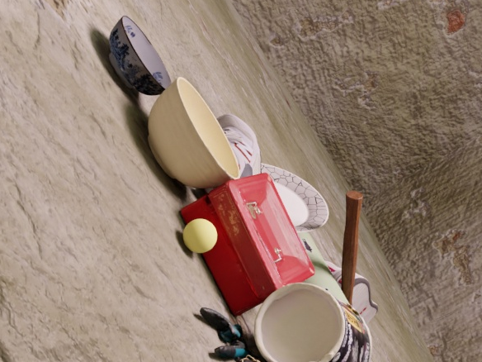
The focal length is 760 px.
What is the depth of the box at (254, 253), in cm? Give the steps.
Endpoints: (220, 185), (275, 290)
Actual span ≈ 15.2 cm
Span in pixels = √((275 − 220)² + (290 − 185)²) = 119 px
Distance from the camera = focal length × actual span / span in pixels = 760 × 15.2 / 119 = 97.1 cm
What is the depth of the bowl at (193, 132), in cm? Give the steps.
Endpoints: (167, 87), (216, 186)
Actual span ≈ 14.2 cm
Span in pixels = √((216 − 167)² + (186 − 87)²) = 110 px
Distance from the camera = focal length × actual span / span in pixels = 760 × 14.2 / 110 = 98.1 cm
